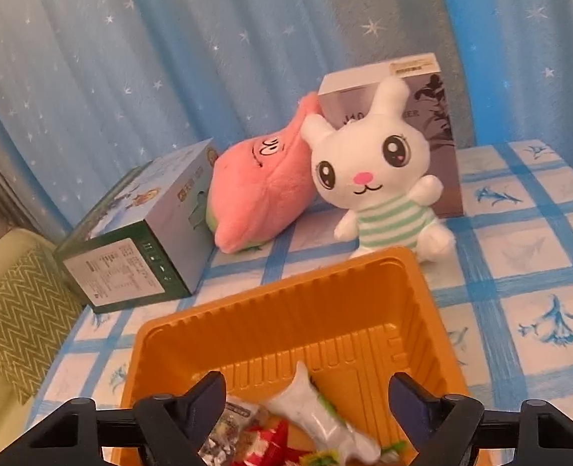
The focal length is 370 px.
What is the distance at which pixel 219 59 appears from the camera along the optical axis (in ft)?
2.107

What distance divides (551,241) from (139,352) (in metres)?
0.439

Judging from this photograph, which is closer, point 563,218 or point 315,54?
point 563,218

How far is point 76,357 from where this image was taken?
0.469 metres

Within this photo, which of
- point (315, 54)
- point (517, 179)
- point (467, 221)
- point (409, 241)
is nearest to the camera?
point (409, 241)

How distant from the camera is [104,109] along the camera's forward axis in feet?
2.671

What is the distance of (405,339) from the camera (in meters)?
0.295

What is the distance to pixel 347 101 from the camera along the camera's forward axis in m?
0.381

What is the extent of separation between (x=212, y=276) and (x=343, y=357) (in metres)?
0.251

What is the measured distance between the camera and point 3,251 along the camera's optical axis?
3.493 ft

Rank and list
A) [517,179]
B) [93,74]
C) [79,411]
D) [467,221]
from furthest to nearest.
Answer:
1. [93,74]
2. [517,179]
3. [467,221]
4. [79,411]

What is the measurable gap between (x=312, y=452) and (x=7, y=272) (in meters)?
1.228

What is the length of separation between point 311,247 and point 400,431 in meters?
0.276

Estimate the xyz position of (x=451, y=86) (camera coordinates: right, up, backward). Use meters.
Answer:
(0.253, 0.240, -0.520)

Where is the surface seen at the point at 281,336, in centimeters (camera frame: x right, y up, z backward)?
(-0.5, -9.5, -33.7)

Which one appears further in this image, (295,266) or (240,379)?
(295,266)

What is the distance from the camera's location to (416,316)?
258 millimetres

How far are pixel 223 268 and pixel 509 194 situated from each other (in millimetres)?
396

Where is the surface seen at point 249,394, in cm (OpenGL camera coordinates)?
(-3.5, -14.6, -31.9)

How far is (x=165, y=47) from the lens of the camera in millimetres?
687

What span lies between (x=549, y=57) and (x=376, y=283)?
48.2 centimetres

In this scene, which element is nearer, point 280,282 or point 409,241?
point 280,282

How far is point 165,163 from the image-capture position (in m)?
0.616
